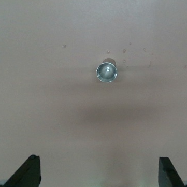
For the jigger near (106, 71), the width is 5.6 centimeters.
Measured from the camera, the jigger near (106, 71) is 54.9 centimeters away.
